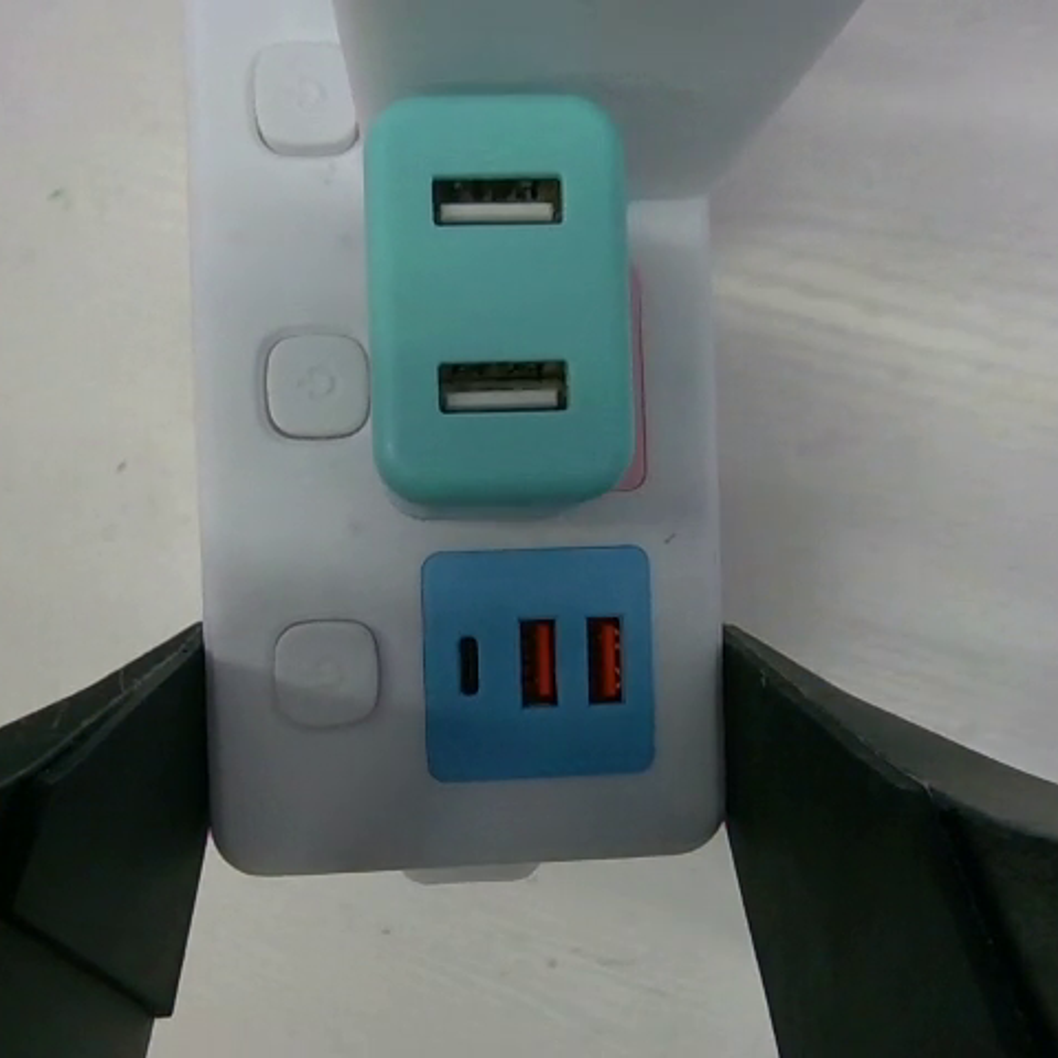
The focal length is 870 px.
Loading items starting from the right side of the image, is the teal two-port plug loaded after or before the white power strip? before
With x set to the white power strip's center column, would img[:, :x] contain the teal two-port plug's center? no
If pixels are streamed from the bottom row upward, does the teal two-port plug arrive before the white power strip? no
